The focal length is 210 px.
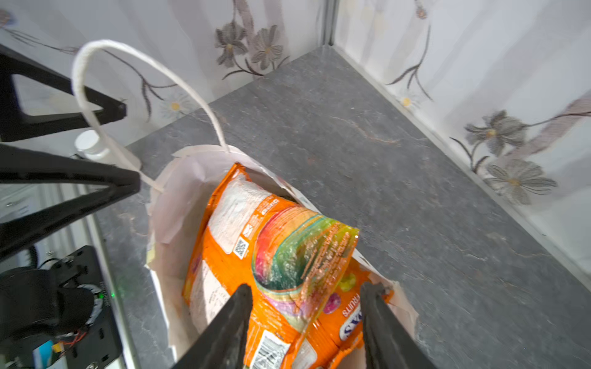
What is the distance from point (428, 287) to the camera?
1.251 ft

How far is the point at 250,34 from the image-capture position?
0.53 metres

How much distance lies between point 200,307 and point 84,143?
401 millimetres

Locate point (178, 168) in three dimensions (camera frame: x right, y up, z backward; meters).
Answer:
(-0.117, 0.007, -0.195)

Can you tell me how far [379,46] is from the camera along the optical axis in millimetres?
545

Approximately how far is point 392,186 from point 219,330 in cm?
45.1

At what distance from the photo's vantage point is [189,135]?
508 millimetres

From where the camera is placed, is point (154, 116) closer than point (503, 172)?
No

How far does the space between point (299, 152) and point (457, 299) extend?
403 millimetres

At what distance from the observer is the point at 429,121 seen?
1.741 feet

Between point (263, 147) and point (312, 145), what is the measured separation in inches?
4.58

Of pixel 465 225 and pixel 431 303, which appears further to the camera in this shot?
pixel 465 225

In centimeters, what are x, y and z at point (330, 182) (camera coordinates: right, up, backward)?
(6.0, -1.0, -46.1)

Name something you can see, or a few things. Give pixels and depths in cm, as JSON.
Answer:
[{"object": "top orange packet", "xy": [271, 239], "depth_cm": 14.8}, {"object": "white bottle", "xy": [91, 145], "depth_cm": 37.3}]

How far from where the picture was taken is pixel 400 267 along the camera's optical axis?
0.39 m

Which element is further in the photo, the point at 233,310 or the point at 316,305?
the point at 316,305

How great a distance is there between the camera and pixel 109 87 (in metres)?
0.43

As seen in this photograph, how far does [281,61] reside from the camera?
2.107 feet
